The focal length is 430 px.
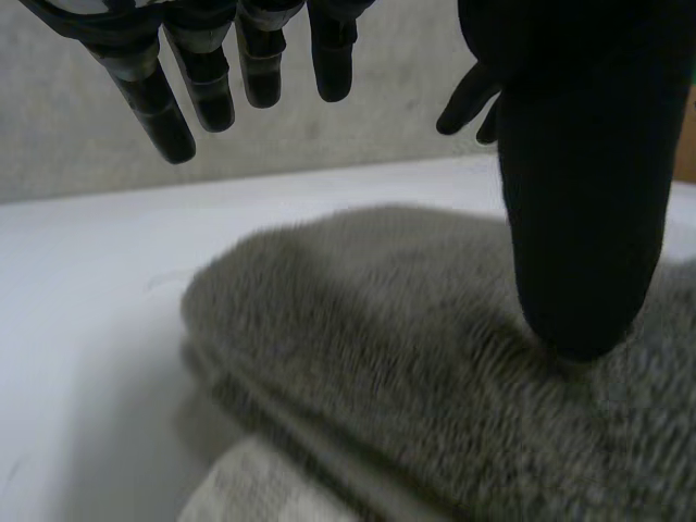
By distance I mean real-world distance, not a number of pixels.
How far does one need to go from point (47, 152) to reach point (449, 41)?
66.4cm

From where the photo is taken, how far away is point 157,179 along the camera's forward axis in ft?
1.99

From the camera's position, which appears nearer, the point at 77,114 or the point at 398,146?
the point at 77,114

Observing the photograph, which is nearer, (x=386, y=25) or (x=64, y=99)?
(x=64, y=99)

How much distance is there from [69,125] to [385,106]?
475 mm

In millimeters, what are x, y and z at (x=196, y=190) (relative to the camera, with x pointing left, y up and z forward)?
(226, 109, 631)

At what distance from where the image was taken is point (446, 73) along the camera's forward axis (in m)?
0.78

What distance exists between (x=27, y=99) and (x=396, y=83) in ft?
1.76

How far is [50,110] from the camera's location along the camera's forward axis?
1.758 feet

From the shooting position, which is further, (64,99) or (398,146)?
(398,146)

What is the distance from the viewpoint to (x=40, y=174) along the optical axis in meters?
0.55

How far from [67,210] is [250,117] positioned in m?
0.28

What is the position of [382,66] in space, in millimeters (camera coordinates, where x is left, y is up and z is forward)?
(-56, 335, 719)

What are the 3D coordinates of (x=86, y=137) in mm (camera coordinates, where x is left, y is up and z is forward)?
(346, 168, 558)

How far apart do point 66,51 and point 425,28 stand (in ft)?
1.80

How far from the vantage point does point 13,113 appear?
1.708ft

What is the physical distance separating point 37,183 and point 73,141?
0.07m

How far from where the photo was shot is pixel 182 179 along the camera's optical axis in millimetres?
620

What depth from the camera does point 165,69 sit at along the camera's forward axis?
576 millimetres

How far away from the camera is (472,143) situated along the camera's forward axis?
2.742 ft

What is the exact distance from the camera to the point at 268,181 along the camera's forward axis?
2.213 ft
